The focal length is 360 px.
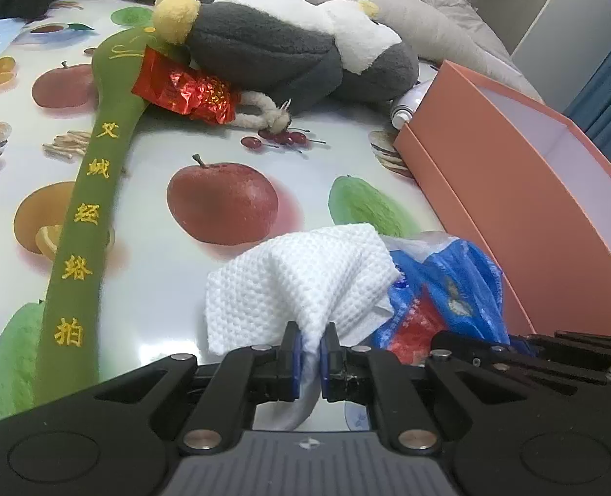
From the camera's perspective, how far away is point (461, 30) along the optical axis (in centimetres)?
65.4

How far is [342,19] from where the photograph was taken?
0.343 m

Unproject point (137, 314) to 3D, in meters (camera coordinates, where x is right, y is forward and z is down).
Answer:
(-0.097, 0.191, 0.038)

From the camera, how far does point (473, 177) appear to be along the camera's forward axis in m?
0.298

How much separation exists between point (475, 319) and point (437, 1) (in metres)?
1.279

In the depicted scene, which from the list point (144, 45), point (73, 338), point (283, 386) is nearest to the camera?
point (283, 386)

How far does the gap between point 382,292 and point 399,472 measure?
0.464 ft

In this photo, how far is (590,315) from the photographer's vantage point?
19.5 centimetres

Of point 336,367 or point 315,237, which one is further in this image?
point 315,237

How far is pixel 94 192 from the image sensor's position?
195 millimetres

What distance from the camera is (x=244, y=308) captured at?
17.0 centimetres

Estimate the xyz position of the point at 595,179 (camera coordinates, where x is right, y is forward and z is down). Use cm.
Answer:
(43.1, 40.8, -10.1)

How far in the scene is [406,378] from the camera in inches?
3.36

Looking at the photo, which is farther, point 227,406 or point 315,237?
point 315,237

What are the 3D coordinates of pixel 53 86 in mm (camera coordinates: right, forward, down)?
(-257, 278, -163)

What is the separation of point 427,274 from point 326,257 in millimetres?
75

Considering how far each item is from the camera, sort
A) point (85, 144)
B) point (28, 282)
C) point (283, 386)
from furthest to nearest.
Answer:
1. point (85, 144)
2. point (28, 282)
3. point (283, 386)

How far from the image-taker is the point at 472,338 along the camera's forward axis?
177 mm

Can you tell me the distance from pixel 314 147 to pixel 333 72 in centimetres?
9.0

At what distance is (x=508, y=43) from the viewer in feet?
5.191

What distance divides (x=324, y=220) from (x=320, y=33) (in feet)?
0.662

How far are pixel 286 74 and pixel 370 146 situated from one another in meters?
0.123

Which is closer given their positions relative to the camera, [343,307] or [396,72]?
[343,307]
